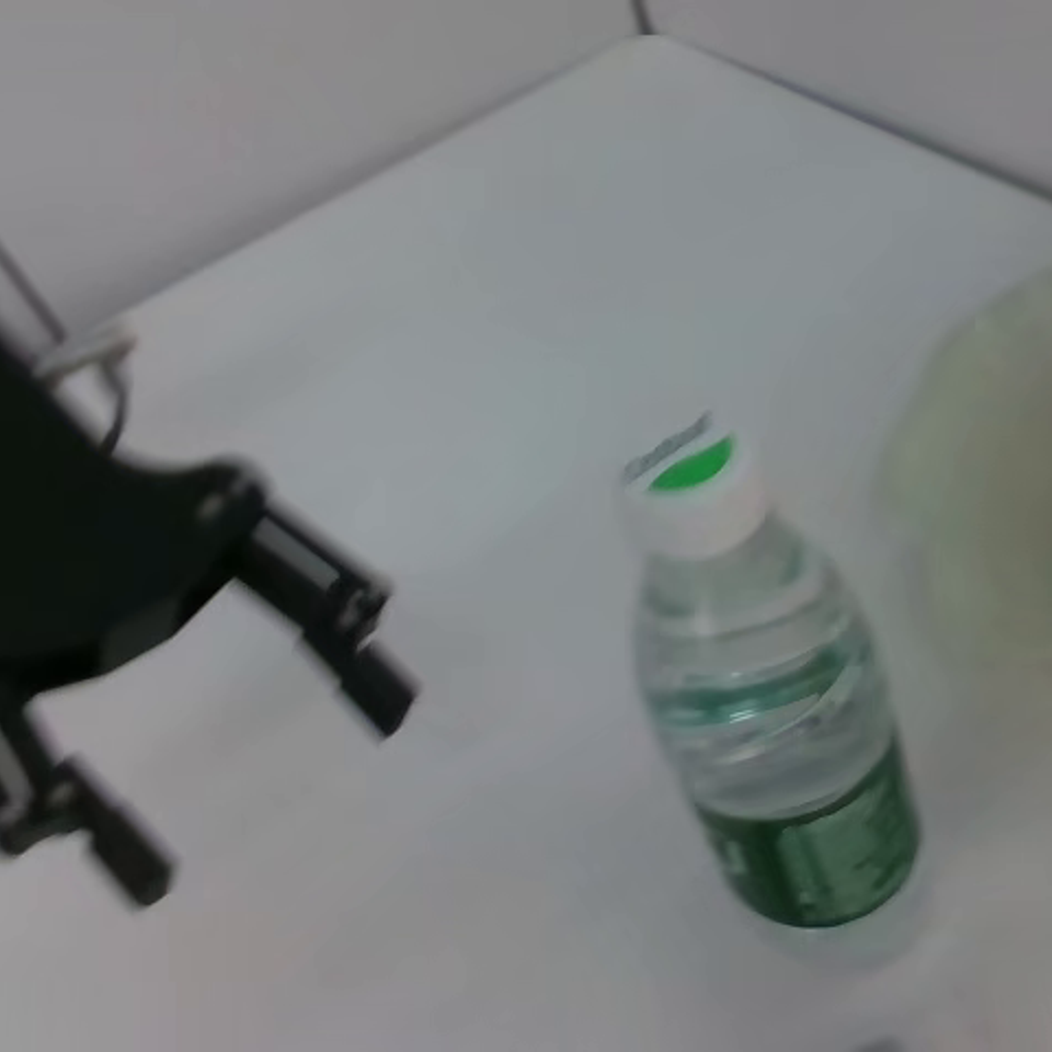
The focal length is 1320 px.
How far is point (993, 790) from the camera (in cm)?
40.8
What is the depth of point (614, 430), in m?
0.578
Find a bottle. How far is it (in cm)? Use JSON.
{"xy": [772, 726], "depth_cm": 30.7}
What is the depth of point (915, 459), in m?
0.445
